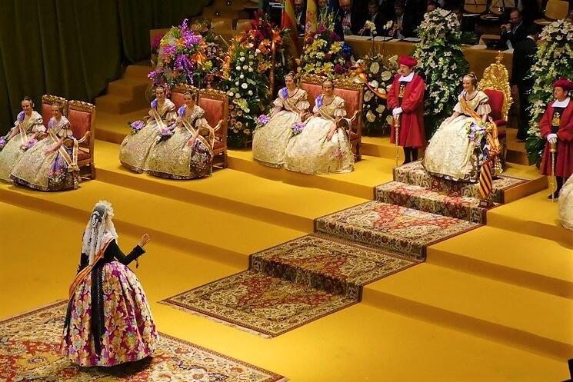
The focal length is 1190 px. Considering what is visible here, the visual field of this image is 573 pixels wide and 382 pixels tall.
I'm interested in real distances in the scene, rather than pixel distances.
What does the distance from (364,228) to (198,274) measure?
150 cm

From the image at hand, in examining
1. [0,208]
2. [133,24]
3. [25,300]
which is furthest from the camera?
[133,24]

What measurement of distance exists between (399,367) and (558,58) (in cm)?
392

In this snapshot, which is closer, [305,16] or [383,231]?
[383,231]

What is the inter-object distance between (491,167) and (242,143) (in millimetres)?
3029

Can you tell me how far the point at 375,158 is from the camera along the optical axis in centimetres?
1222

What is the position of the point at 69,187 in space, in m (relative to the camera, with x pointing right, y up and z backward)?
(-2.21, 0.03, -12.14)

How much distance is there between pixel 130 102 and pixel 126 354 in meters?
6.68

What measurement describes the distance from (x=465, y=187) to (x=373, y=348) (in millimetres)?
2635

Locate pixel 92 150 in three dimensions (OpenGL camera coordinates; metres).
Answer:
(-2.00, 0.42, -12.30)

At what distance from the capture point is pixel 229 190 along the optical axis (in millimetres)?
11602

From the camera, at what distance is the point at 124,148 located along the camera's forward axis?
40.8 ft

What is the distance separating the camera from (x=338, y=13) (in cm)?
1305

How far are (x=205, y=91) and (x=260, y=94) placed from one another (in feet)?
2.31

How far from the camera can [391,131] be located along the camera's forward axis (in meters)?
12.1

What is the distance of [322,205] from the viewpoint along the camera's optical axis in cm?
1105

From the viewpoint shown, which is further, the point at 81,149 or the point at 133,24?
the point at 133,24

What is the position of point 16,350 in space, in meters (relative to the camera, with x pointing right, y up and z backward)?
(-1.94, -1.15, -8.55)

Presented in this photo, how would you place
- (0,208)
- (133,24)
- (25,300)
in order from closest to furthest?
(25,300)
(0,208)
(133,24)

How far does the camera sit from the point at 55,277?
1009 cm

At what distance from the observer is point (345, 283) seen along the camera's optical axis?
31.3ft

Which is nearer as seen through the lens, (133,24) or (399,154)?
(399,154)

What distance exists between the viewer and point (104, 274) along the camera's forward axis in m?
8.03
